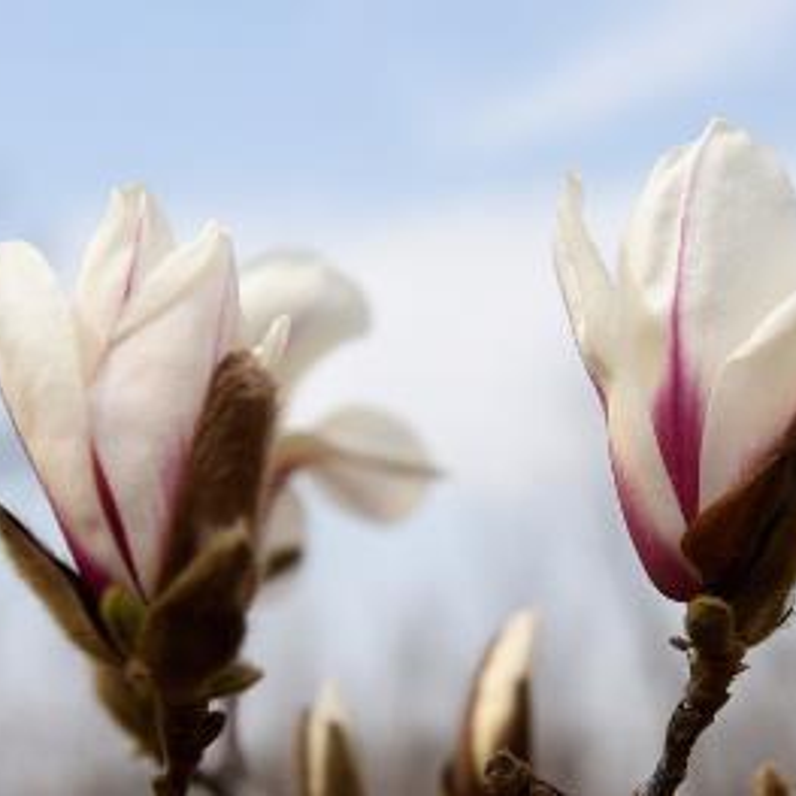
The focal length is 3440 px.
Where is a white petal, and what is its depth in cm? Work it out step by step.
Pixel: (161, 388)
Edges: (140, 585), (210, 228)
Span in the image = √((210 - 140)² + (585 - 228)²) = 364 px
Actual span ≈ 5.0 cm
Depth = focal length × actual span / span in the image = 3440 × 5.0 / 364 = 47.3 cm
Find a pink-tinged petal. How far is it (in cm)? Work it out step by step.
Pixel: (709, 276)
Edges: (688, 513), (736, 131)
Span in the image = √((736 - 688)² + (513 - 131)²) = 385 px
Actual span ≈ 5.3 cm
Depth = focal length × actual span / span in the image = 3440 × 5.3 / 385 = 47.4 cm
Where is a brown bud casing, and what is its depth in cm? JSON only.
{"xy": [785, 503], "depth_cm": 46.8}
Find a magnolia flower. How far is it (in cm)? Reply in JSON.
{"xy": [740, 334], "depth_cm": 47.5}
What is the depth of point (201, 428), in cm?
46.3
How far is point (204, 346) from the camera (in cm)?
46.8
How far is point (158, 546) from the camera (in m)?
0.470
